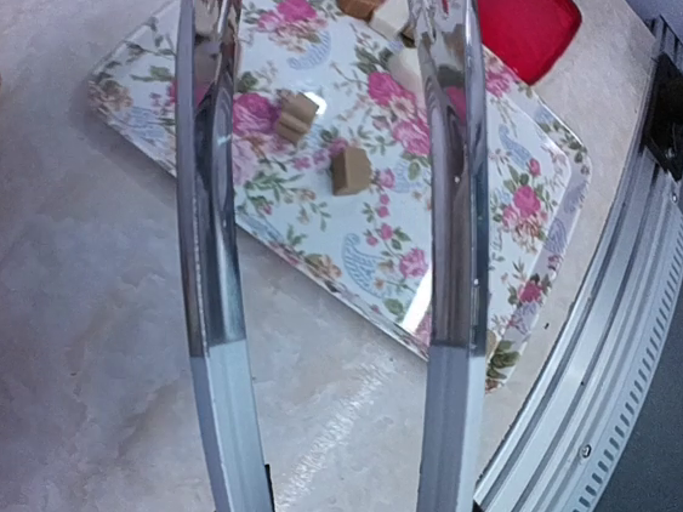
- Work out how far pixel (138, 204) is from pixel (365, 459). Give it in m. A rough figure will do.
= 0.18
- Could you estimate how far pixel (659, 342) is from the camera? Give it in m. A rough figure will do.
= 0.31
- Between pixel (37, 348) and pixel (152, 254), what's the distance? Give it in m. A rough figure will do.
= 0.08
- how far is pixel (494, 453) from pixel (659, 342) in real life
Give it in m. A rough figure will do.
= 0.21
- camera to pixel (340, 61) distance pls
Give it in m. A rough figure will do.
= 0.25
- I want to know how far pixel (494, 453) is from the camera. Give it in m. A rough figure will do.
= 0.25
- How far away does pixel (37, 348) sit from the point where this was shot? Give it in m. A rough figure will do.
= 0.18
